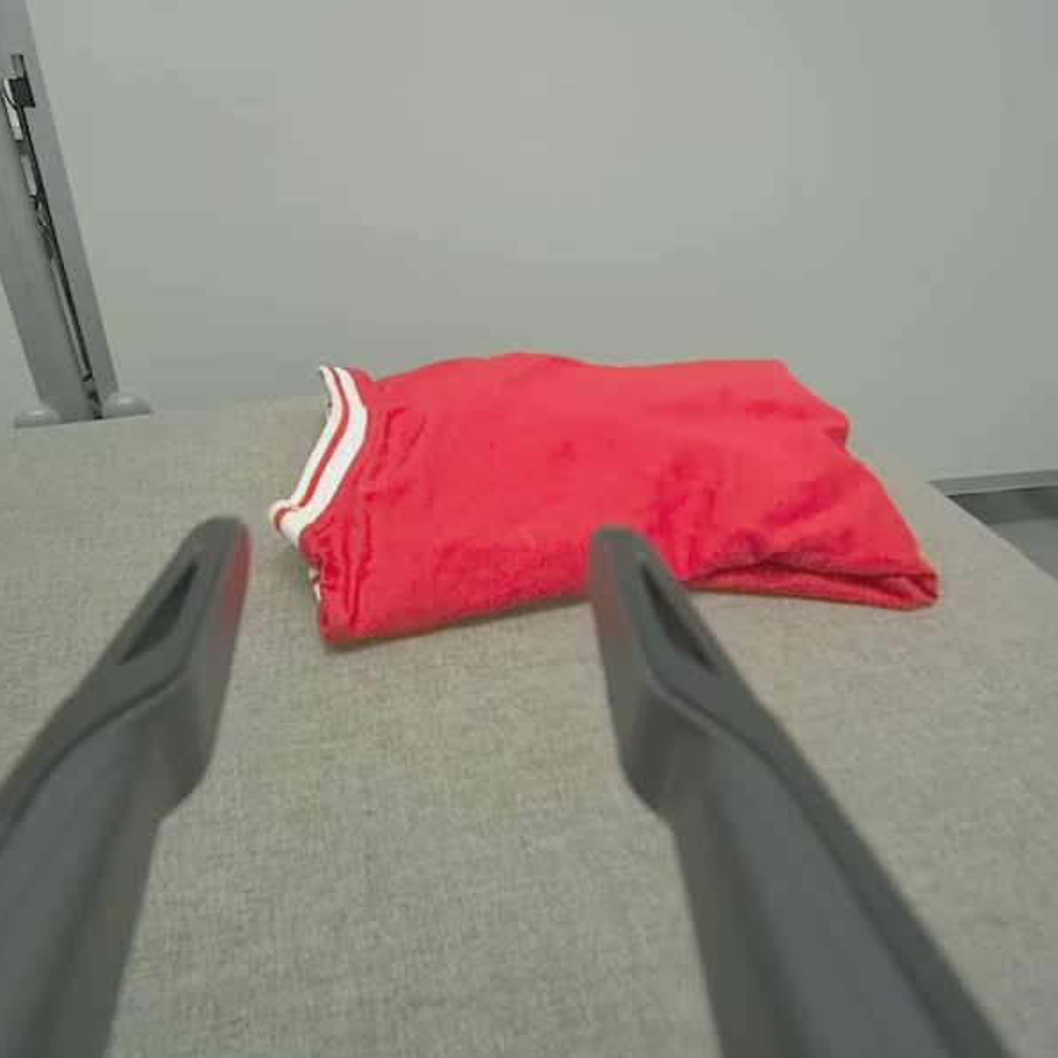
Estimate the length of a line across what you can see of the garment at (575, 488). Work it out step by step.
Physical size: about 21.5 cm
Edges: (271, 506), (869, 472)
Size in the image = sqrt((869 - 271)^2 + (506 - 472)^2) = 599 px
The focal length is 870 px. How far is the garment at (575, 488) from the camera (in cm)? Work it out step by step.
Depth = focal length * physical size / size in the image = 870 * 21.5 / 599 = 31.2 cm
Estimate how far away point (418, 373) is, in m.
0.392
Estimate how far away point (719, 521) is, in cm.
29.0
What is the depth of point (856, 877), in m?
0.066
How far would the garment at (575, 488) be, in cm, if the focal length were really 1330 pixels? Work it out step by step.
Depth = focal length * physical size / size in the image = 1330 * 21.5 / 599 = 47.7 cm
